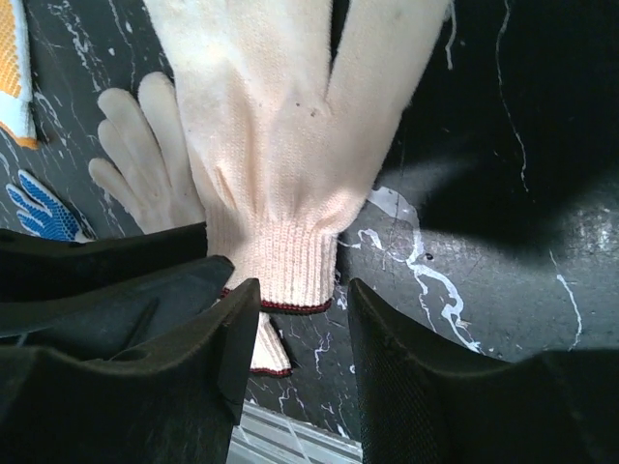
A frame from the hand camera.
the white glove at x=288, y=134 sideways correction: 6 mm to the left.
the blue glove at x=45, y=217 lateral offset relative to the gripper: 294 mm to the left.
forward gripper travel left to the blue glove at x=45, y=217: 206 mm.
jaw tips to the white glove at x=288, y=134 forward along the tool axis: 50 mm.
the beige red-cuffed glove at x=140, y=135 lateral offset relative to the gripper: 103 mm to the left.
approach-axis distance from fingertips to the beige red-cuffed glove at x=140, y=135: 116 mm.
